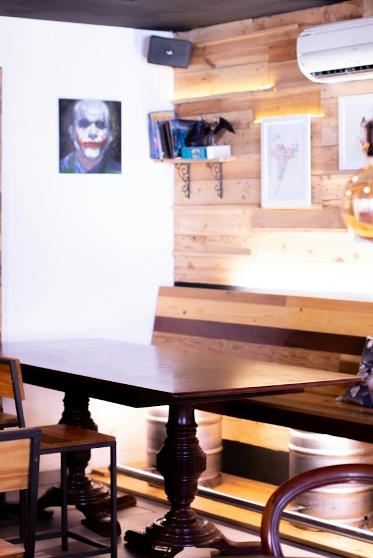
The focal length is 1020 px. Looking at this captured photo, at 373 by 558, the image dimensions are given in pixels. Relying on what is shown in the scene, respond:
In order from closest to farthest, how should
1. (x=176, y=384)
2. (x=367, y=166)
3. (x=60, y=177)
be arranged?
(x=367, y=166), (x=176, y=384), (x=60, y=177)

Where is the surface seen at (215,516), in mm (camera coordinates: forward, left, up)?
(5213, -150, -1216)

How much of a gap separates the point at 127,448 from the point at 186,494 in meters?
2.01

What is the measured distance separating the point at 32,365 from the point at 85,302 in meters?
1.69

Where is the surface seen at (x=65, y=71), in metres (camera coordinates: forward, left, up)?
(6.15, 0.73, 1.26)

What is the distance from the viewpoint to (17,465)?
9.27ft

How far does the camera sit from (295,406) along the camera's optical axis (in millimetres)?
4968

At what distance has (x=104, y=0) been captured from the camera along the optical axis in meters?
5.51

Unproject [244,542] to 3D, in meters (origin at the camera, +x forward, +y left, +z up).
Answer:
(4.65, -0.26, -1.20)

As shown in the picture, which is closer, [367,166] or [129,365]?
[367,166]

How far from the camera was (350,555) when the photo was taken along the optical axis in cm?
453

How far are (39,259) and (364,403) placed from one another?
222 centimetres

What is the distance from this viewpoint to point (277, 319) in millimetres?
5740

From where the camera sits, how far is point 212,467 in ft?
19.0

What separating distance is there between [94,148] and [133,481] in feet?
6.68

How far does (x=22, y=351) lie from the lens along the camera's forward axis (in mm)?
5213

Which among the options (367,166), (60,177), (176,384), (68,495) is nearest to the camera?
(367,166)

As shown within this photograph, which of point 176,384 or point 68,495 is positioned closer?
point 176,384

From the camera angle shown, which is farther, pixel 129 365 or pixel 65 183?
pixel 65 183

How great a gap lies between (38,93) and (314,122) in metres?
1.65

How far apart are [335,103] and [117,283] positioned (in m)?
1.80

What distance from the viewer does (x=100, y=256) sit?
636 cm

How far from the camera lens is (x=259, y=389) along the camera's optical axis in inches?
157
